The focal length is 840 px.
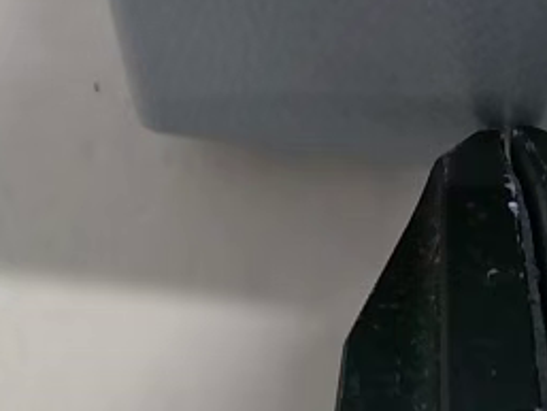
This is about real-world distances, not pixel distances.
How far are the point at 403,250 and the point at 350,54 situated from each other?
0.02m

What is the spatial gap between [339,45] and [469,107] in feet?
0.06

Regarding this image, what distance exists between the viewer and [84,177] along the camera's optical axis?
111mm

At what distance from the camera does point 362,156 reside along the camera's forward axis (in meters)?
0.11

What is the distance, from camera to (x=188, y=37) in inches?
3.17

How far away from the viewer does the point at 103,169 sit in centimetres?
11.1

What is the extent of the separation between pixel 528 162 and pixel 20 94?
0.217 ft

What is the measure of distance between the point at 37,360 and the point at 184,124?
0.100ft

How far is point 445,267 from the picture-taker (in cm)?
7.0

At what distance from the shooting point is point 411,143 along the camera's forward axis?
0.323 feet

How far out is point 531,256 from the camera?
0.233ft

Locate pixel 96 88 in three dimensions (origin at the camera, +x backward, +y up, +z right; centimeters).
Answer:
(-11.5, 1.6, -2.3)

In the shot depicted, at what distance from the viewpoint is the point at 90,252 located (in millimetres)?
107

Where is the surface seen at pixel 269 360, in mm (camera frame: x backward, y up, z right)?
(-102, -18, 0)

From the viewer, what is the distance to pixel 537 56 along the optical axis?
0.08m

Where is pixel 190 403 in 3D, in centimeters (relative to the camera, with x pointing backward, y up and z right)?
(-10.0, -2.2, -0.9)

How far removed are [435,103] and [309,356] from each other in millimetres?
34
